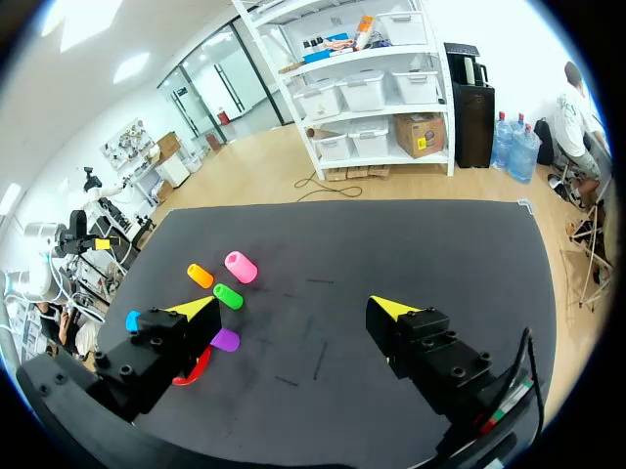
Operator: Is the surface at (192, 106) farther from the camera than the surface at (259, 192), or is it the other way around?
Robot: The surface at (192, 106).
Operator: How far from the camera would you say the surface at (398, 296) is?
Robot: 0.248 metres.
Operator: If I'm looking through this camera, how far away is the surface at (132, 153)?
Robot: 3.286 metres.
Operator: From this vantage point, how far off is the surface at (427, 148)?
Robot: 1.170 metres.
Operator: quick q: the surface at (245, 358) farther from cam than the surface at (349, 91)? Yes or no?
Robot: No.
